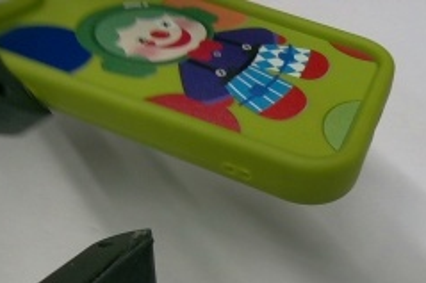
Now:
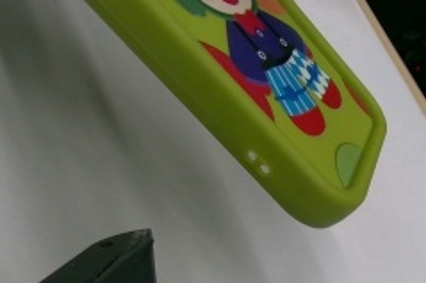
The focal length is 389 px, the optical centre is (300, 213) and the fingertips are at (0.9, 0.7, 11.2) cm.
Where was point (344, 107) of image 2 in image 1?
[334, 69]
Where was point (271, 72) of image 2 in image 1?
[232, 82]
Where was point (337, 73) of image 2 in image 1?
[322, 40]
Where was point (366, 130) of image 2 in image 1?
[367, 79]
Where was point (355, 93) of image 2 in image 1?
[349, 48]
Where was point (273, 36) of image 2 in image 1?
[234, 48]
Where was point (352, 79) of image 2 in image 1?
[341, 37]
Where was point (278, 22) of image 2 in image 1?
[240, 31]
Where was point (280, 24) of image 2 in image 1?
[242, 31]
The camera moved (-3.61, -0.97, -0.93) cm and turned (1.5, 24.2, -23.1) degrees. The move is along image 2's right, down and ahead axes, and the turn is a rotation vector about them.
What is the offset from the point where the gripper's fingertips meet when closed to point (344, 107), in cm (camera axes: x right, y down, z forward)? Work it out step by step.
Match in image 1: (334, 69)
Lens distortion: small
Without the rotation = (334, 69) rotated by (-1.5, -24.2, 23.1) degrees = (224, 69)
Disparity in x = 224 - 344 = -120 px
Pixels from centre = 224 - 300 = -76 px
Depth = (focal length * move right - pixels from centre * move ahead) / disparity = (389 * (-3.61) - (-76) * (-0.93)) / (-120) = (-1404.29 - 70.68) / (-120) = -1474.97 / (-120) = 12.3 cm
Right of the camera = (x - centre x) * depth / focal length = (344 - 300) * 12.3 / 389 = 1.4 cm
Down from the camera = (y - centre y) * depth / focal length = (107 - 213) * 12.3 / 389 = -3.4 cm
From the fingertips = (right, down, depth) - fingertips = (1.4, -3.4, 12.3) - (0.9, 0.7, 11.2) = (0.5, -4.1, 1.1) cm
If I closed now, would that point be between the fingertips? no
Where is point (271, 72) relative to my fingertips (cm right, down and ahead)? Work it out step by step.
Match in image 1: (232, 82)
Lens distortion: small
Without the rotation = (232, 82) rotated by (-1.5, -24.2, 23.1) degrees = (113, 21)
Disparity in x = 113 - 271 = -158 px
Pixels from centre = 113 - 300 = -187 px
Depth = (focal length * move right - pixels from centre * move ahead) / disparity = (389 * (-3.61) - (-187) * (-0.93)) / (-158) = (-1404.29 - 173.91) / (-158) = -1578.2 / (-158) = 10.0 cm
Right of the camera = (x - centre x) * depth / focal length = (271 - 300) * 10.0 / 389 = -0.7 cm
Down from the camera = (y - centre y) * depth / focal length = (72 - 213) * 10.0 / 389 = -3.6 cm
From the fingertips = (right, down, depth) - fingertips = (-0.7, -3.6, 10.0) - (0.9, 0.7, 11.2) = (-1.6, -4.3, -1.2) cm
If I closed now, would that point be between the fingertips? no
